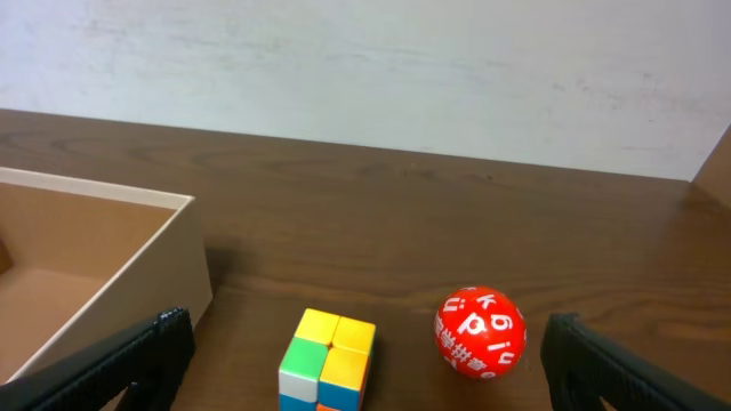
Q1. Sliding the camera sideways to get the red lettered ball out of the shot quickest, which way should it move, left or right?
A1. Left

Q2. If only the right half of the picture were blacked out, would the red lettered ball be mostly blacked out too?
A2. Yes

